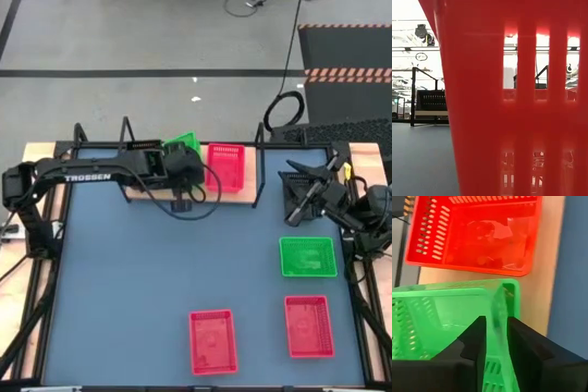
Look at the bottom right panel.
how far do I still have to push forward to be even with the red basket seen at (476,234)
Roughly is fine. 7 in.
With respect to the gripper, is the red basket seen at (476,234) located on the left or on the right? Left.
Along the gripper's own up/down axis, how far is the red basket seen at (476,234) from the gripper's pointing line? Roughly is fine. Up 2 in.
